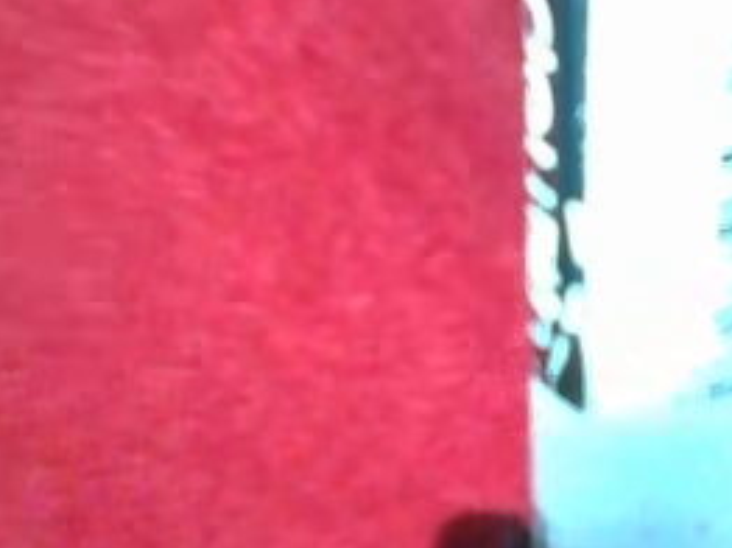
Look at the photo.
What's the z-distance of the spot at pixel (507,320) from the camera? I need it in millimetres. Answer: roughly 202 mm
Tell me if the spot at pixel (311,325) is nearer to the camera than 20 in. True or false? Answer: true
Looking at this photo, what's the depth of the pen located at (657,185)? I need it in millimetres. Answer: roughly 91 mm
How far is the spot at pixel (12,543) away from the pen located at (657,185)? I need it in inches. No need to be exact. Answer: roughly 6 in
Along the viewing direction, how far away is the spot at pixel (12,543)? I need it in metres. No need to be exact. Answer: roughly 0.22 m
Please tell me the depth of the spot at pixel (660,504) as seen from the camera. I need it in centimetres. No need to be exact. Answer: roughly 10 cm
